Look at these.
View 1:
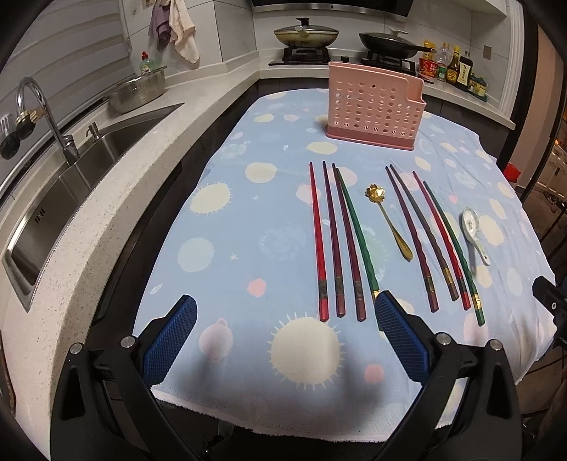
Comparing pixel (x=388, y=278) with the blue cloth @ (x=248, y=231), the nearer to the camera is pixel (x=388, y=278).
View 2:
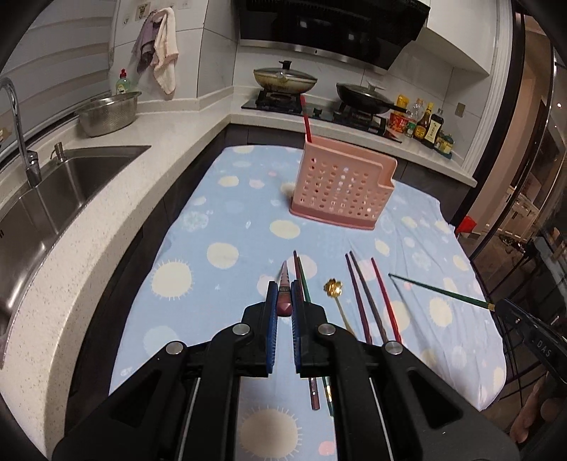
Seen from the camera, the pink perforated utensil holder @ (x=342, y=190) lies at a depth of 0.38 metres.
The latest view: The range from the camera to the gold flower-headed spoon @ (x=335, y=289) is 0.30 metres.
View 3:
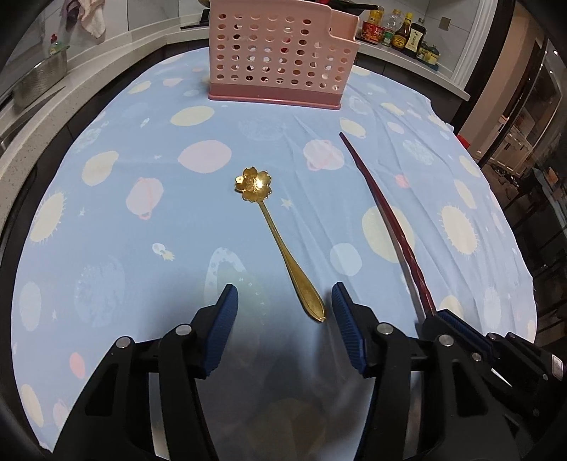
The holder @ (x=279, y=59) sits 0.20 metres from the camera.
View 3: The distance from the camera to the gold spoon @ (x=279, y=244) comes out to 0.14 metres.
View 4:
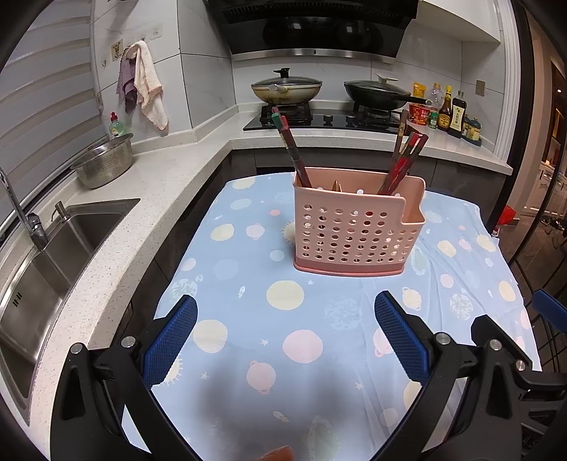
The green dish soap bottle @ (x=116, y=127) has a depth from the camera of 0.62 metres.
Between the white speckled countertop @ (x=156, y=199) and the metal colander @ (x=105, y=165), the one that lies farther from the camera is the metal colander.
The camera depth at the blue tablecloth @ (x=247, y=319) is 0.28 metres.
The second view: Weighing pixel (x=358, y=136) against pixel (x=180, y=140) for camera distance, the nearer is pixel (x=180, y=140).
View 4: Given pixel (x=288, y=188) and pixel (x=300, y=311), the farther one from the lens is pixel (x=288, y=188).
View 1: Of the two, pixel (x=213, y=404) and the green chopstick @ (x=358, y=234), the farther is the green chopstick @ (x=358, y=234).
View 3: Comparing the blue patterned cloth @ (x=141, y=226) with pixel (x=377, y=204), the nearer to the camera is the blue patterned cloth @ (x=141, y=226).
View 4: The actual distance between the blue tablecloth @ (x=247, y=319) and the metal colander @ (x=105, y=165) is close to 0.67 metres.
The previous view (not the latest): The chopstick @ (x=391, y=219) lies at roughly 0.17 metres from the camera.
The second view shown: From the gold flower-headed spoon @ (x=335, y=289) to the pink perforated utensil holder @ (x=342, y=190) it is 0.18 metres.
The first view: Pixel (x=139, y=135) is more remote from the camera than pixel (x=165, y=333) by 0.43 metres.
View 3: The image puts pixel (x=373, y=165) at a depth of 0.21 metres.
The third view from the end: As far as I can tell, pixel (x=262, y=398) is 0.18 metres from the camera.
